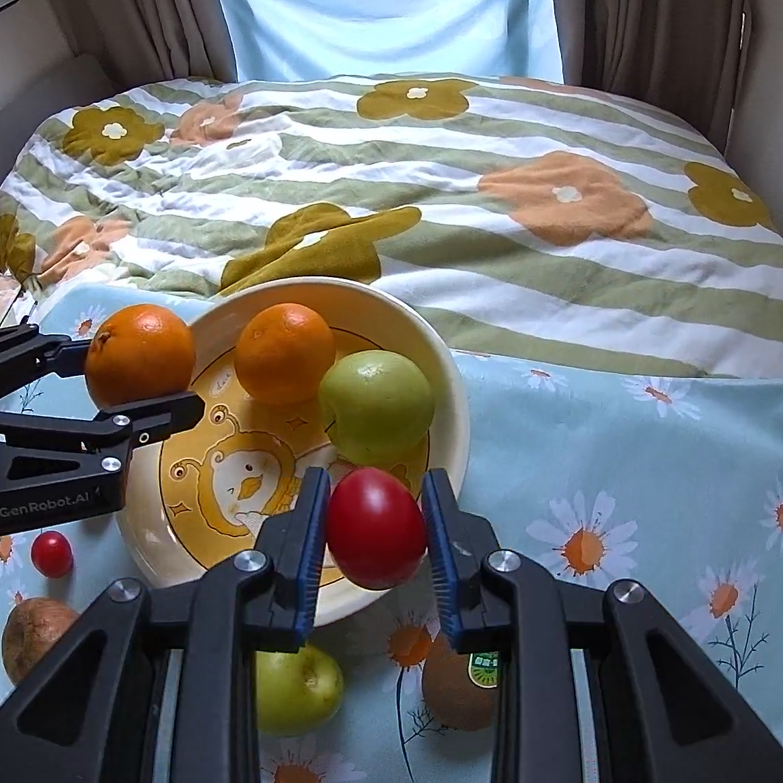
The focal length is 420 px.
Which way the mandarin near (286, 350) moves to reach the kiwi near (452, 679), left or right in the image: right.
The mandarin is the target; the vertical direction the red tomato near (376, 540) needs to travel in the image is up.
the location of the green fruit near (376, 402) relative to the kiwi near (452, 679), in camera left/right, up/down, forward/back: 3 cm to the left, 11 cm up and 5 cm forward
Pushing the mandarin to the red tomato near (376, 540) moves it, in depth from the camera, closer
